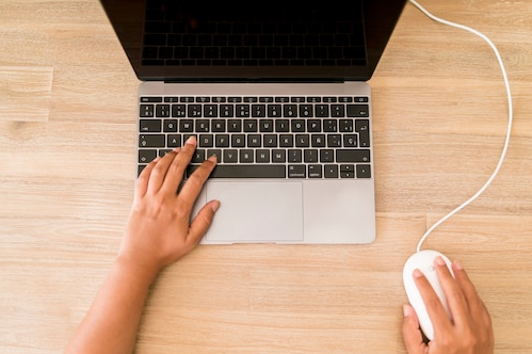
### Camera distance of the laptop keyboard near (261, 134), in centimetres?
Looks like 77.3 cm.

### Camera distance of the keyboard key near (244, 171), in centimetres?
Looks like 76.8 cm.

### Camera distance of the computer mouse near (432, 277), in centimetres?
Looks like 75.3 cm.

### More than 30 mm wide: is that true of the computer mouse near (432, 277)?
yes

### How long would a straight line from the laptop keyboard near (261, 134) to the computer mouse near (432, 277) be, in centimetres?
26.4 cm or so.

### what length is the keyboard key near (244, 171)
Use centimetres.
Around 11.8 cm long.

